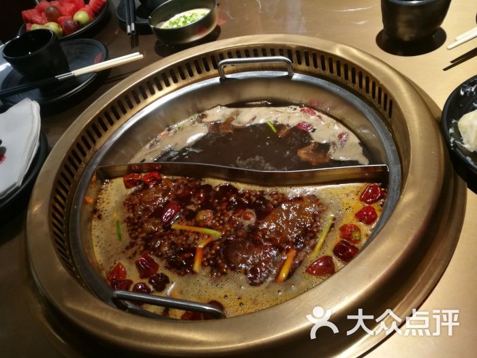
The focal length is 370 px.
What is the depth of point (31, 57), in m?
0.557
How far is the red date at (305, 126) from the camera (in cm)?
51.0
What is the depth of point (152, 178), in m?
0.472
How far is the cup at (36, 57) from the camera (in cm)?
58.9
